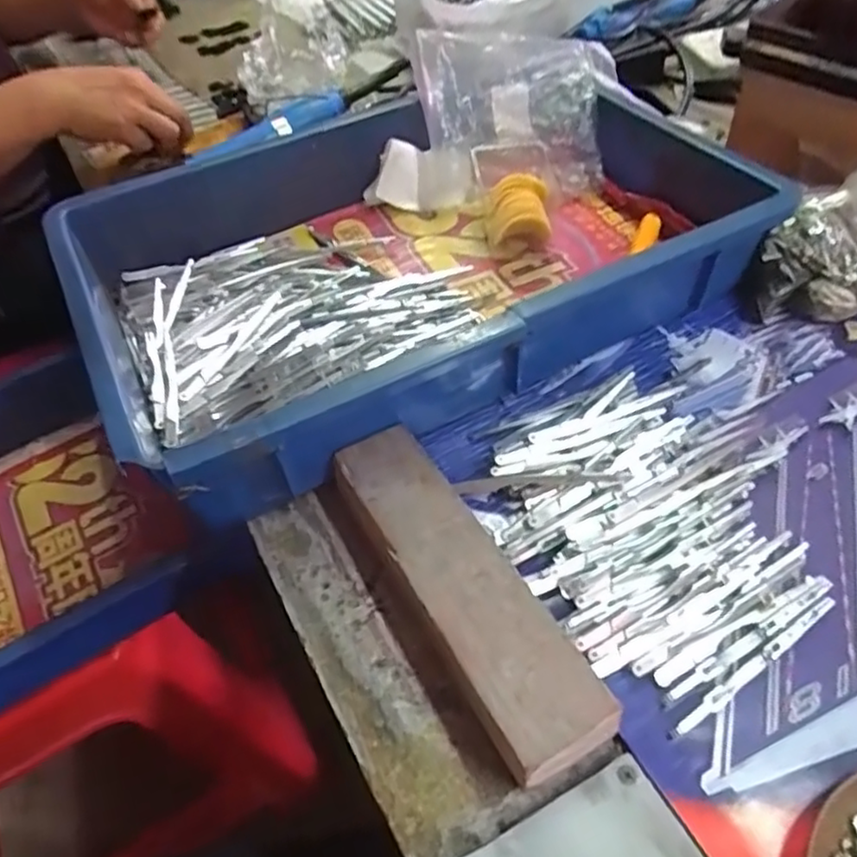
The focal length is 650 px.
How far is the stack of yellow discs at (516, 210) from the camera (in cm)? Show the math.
Opposite edges: (531, 174), (531, 247)
Actual size ≈ 5.5 cm
Size in pixels = 247 - 174 = 73 px
Depth = focal length * actual size / size in pixels = 650 * 5.5 / 73 = 49.0 cm
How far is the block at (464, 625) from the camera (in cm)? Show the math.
Opposite edges: (361, 440), (576, 763)
Actual size ≈ 18.9 cm
Size in pixels = sqrt((576 - 361)^2 + (763 - 440)^2) = 388 px
Depth = focal length * actual size / size in pixels = 650 * 18.9 / 388 = 31.7 cm
